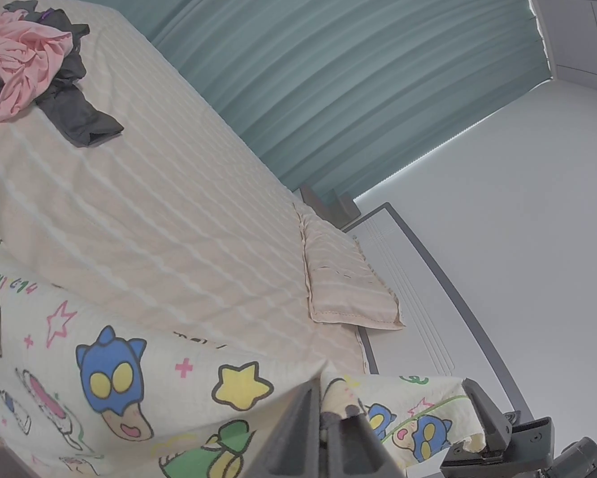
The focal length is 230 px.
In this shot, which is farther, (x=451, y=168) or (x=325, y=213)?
(x=325, y=213)

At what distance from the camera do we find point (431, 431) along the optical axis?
0.114 metres

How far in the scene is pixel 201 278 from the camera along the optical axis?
0.429 metres

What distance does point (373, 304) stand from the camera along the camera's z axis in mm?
829

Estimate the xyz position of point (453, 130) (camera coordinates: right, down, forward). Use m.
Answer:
(1.177, -0.879, 1.497)

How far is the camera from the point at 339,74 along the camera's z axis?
1293mm

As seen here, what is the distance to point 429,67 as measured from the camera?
1232 mm

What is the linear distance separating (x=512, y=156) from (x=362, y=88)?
1026 mm

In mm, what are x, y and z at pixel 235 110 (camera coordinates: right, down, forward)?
(-414, -824, 1389)

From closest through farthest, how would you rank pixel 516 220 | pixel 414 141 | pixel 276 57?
1. pixel 516 220
2. pixel 276 57
3. pixel 414 141

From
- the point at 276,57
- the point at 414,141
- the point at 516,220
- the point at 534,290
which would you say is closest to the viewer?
the point at 534,290

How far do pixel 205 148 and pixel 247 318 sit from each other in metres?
0.631

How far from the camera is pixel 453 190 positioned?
1176 mm

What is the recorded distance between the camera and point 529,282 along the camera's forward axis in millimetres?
595

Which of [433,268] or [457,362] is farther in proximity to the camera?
[433,268]

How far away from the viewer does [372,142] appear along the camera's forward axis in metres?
1.583

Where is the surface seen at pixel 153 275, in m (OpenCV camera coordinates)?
(-0.236, 0.054, 0.341)

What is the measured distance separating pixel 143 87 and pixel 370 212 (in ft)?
4.521

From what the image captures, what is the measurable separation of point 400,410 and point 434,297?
0.861 meters

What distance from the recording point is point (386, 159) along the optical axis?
166.5 centimetres

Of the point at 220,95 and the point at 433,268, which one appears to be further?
the point at 220,95

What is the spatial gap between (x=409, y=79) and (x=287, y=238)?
4.540 feet

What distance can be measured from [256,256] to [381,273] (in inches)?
28.00
